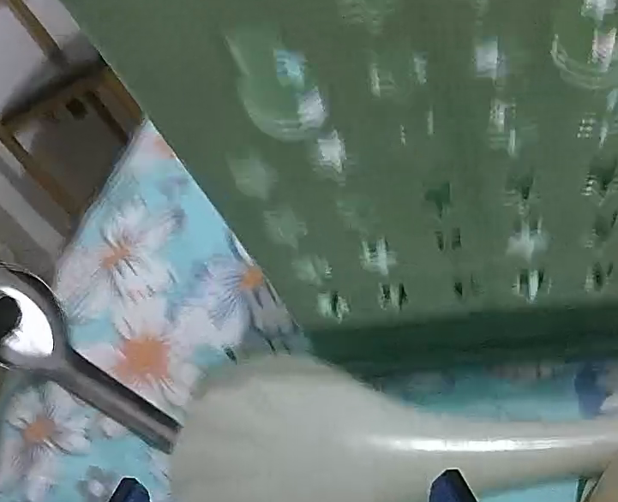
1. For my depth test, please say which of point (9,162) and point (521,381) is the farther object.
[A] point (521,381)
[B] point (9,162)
[B]
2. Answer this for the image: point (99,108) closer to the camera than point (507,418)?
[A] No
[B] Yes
[A]
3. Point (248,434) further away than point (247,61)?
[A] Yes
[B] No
[A]
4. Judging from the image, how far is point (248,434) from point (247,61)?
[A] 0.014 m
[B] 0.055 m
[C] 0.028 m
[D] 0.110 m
[D]
